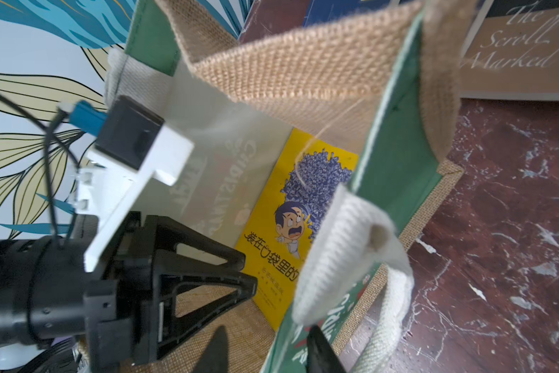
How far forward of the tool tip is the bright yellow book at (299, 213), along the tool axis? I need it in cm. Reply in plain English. Looking down the gripper's axis, the fingertips are behind the bright yellow book at (299, 213) by 18.5 cm.
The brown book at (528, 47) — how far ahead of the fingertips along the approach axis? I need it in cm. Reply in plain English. Counting only the direction the gripper points, the brown book at (528, 47) is ahead of the jaw tips by 17.1 cm.
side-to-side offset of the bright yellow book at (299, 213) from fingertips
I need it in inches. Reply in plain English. The off-center distance of the bright yellow book at (299, 213) from the gripper centerline is 1.5 in to the right.
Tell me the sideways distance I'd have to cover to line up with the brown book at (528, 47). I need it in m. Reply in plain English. The lateral move that lines the hand up with the brown book at (528, 47) is 0.218 m to the right.
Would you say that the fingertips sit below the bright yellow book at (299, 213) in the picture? Yes.
